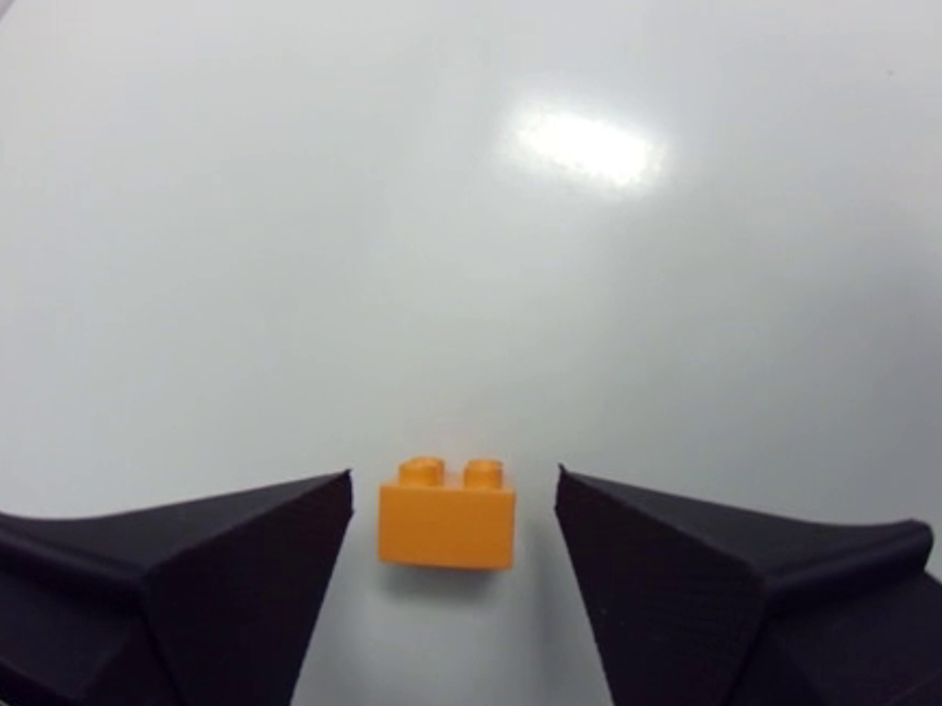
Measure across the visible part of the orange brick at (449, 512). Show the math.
True size ~ 3.3 cm
Opposite edges: (377, 510), (512, 515)
Size in the image = sqrt((512 - 377)**2 + (515 - 510)**2) = 135 px
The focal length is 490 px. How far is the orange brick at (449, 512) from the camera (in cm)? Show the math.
Depth = focal length * true size / size in the image = 490 * 3.3 / 135 = 12.0 cm
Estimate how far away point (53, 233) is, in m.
0.17
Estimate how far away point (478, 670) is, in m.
0.13
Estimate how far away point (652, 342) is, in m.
0.14
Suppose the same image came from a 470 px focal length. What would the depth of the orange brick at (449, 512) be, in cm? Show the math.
Depth = focal length * true size / size in the image = 470 * 3.3 / 135 = 11.5 cm
